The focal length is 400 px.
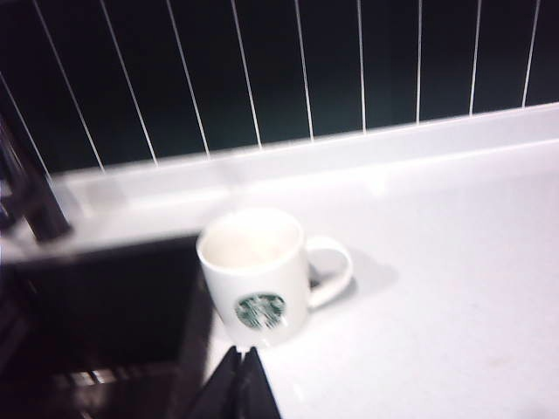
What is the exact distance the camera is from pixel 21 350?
0.402 meters

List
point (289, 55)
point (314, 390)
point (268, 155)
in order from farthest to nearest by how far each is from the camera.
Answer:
point (268, 155), point (289, 55), point (314, 390)

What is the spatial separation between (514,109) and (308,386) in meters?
0.502

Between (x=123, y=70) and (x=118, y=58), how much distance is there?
0.015 meters

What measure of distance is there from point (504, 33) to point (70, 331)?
63.7 cm

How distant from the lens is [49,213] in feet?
1.721

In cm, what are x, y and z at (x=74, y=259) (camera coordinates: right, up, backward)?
(-25.2, -6.2, -47.9)

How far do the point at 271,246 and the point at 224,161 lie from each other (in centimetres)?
25.5

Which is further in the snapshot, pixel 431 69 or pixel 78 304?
pixel 431 69

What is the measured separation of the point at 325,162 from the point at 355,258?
0.206m

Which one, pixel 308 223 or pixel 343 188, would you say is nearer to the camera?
pixel 308 223

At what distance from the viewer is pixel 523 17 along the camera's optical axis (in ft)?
1.693

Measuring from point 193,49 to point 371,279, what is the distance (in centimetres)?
36.4

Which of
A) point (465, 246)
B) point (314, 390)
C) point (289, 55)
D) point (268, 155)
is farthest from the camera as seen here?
point (268, 155)

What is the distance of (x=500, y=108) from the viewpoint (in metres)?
0.576

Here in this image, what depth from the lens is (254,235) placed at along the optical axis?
35.8 cm

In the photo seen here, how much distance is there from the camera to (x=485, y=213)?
461 millimetres

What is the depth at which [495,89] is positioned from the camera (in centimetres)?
56.2

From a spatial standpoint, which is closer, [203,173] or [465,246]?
[465,246]

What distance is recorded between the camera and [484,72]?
1.801 ft

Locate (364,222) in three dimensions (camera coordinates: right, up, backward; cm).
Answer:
(9.7, -1.7, -48.0)

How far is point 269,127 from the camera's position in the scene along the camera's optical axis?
57.2cm

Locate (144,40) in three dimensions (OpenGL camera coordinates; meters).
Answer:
(-0.177, 0.212, -0.505)
